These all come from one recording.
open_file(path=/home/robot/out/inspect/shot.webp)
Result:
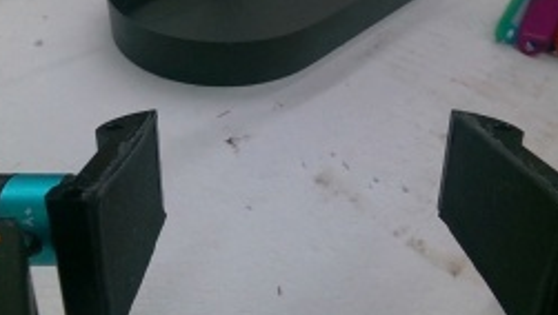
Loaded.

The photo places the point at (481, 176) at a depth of 3.7 in.
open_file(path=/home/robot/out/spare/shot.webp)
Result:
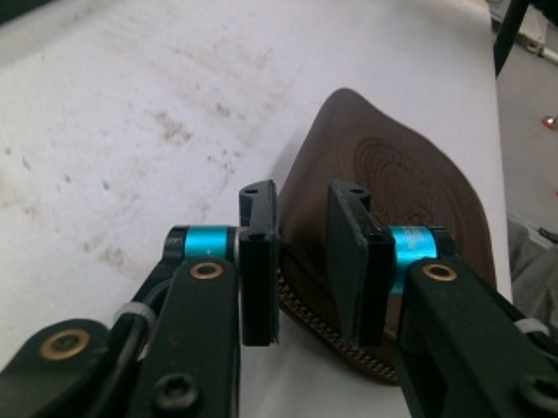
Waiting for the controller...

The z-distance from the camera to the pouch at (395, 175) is 7.2 in.
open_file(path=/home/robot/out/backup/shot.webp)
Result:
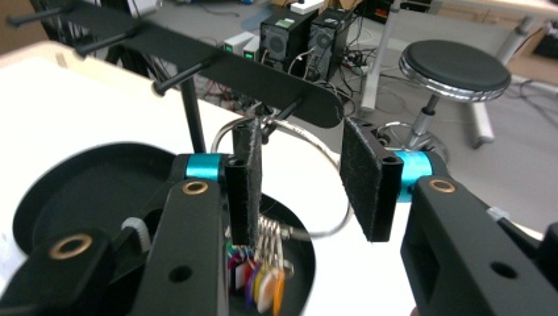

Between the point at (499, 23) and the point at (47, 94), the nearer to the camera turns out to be the point at (47, 94).
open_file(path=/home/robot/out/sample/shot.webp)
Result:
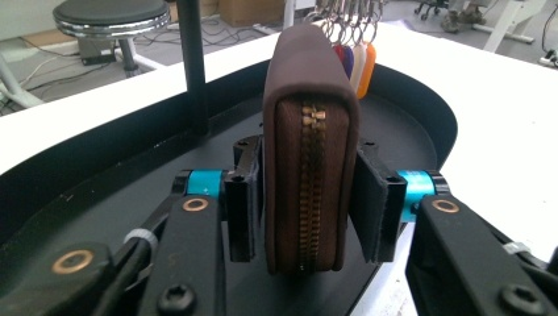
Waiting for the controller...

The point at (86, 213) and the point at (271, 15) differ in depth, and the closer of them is the point at (86, 213).
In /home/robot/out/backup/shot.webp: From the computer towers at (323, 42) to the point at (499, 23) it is 36.4 in.
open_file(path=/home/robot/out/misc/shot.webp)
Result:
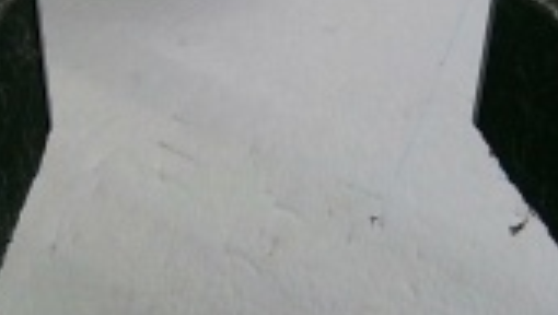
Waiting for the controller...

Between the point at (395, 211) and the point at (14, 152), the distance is 5.0 in.
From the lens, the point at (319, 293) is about 7.3 in away.
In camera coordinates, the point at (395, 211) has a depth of 7.9 in.
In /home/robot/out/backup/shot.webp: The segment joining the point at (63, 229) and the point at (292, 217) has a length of 9.0 in.
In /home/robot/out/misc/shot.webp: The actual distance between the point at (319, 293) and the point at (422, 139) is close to 2.3 in.
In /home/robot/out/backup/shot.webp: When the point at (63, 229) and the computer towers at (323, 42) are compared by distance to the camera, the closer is the point at (63, 229).
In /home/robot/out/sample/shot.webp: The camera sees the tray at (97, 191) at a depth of 6.2 in.
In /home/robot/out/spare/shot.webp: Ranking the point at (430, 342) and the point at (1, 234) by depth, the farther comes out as the point at (1, 234).
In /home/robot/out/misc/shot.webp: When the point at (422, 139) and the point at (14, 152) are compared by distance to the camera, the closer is the point at (14, 152).
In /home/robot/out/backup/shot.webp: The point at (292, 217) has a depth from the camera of 11.1 in.
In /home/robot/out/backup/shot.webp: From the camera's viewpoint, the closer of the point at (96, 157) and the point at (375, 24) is the point at (96, 157).
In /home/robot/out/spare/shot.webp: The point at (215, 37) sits 9.1 in from the camera.
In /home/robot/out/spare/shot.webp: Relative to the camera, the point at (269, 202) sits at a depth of 3.7 in.
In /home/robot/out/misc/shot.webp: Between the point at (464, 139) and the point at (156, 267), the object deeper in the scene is the point at (464, 139).
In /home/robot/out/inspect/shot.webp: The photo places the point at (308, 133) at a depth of 10.1 in.
